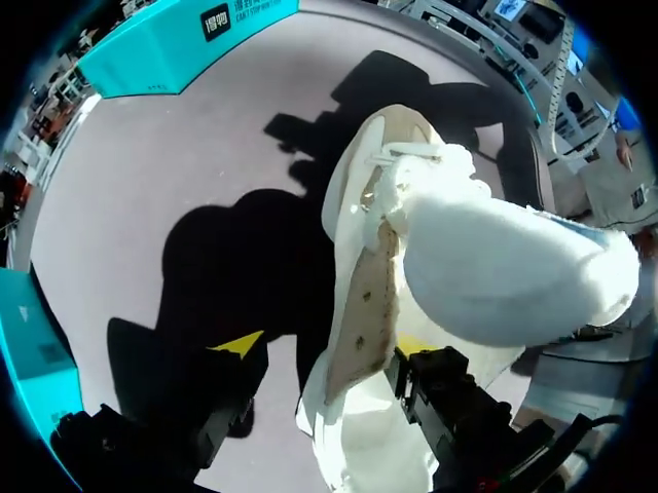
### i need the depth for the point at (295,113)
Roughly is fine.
From where the picture was taken, the point at (295,113) is about 19 centimeters away.

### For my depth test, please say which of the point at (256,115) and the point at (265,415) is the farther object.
Ranking the point at (256,115) and the point at (265,415) by depth, the farther comes out as the point at (256,115).

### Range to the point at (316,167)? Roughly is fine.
The picture puts the point at (316,167) at a depth of 18 centimeters.

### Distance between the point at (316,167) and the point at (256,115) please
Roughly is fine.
From the point at (316,167) to the point at (256,115) it is 9 centimeters.

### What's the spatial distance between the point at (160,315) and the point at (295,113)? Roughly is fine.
From the point at (160,315) to the point at (295,113) it is 24 centimeters.

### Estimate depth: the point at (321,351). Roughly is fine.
The estimated depth of the point at (321,351) from the camera is 16 centimeters.

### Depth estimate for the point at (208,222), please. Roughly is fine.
Measured from the camera, the point at (208,222) is 16 centimeters away.

